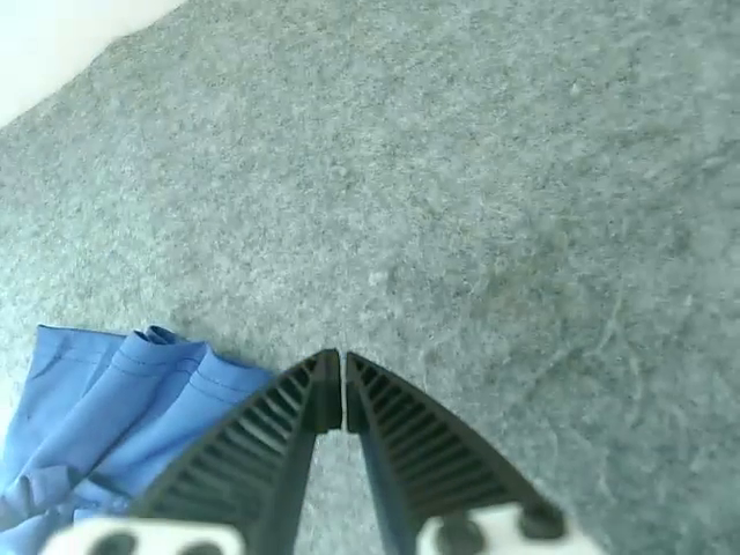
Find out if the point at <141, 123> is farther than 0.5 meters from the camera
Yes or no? no
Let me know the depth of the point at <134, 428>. Roughly 26.1 centimeters from the viewpoint.
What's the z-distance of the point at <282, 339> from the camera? Its depth is about 26.8 centimeters.
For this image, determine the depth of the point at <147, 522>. About 7.6 centimeters from the camera.
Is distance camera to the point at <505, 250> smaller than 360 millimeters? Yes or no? yes
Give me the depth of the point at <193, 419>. Roughly 24.8 centimeters from the viewpoint.
